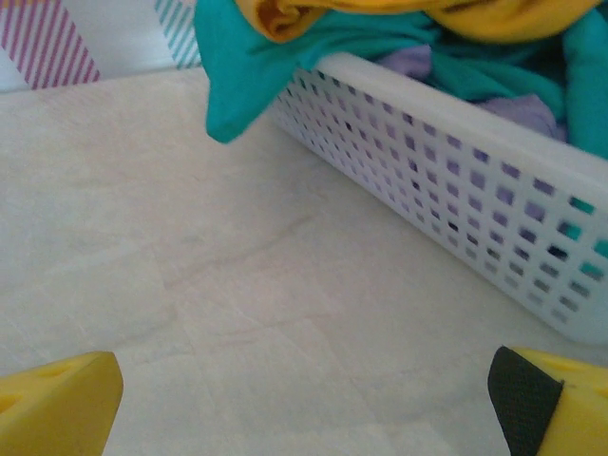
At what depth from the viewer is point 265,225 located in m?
0.23

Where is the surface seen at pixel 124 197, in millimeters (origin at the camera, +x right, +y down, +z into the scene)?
(-126, -23, 268)

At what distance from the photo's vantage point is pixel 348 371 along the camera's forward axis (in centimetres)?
16.5

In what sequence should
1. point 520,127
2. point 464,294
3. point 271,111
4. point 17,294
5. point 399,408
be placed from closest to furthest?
point 520,127 < point 399,408 < point 464,294 < point 17,294 < point 271,111

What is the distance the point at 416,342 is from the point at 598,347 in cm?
7.6

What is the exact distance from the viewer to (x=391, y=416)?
150 mm

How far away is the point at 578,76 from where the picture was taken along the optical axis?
0.477ft

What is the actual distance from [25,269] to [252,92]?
18.6cm

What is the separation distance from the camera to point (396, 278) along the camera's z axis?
194 millimetres

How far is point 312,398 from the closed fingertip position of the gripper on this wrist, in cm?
7.6

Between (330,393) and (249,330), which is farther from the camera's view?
(249,330)

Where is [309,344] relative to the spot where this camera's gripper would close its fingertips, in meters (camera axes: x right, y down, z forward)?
(0.003, 0.019, 0.083)

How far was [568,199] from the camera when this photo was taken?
100 millimetres

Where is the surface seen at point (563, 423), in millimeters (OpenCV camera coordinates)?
(49, 36, 68)

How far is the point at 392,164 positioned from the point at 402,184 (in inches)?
0.54

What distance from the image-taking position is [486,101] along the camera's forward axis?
0.519 ft

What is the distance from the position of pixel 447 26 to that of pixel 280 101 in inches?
4.65

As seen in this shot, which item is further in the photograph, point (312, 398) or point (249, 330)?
point (249, 330)

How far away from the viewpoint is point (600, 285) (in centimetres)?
11.7

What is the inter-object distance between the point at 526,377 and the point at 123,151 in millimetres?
317

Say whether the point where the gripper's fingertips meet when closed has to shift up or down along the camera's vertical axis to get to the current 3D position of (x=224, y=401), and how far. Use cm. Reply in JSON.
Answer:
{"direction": "down", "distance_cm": 4.0}

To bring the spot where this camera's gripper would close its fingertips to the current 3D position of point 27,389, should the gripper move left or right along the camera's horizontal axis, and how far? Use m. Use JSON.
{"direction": "left", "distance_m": 0.054}

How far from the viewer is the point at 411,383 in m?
0.16

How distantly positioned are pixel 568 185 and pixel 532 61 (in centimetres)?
9.7

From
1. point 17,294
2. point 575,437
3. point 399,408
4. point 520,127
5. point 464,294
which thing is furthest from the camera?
point 17,294

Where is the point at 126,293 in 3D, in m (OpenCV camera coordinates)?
(-0.097, 0.036, 0.209)
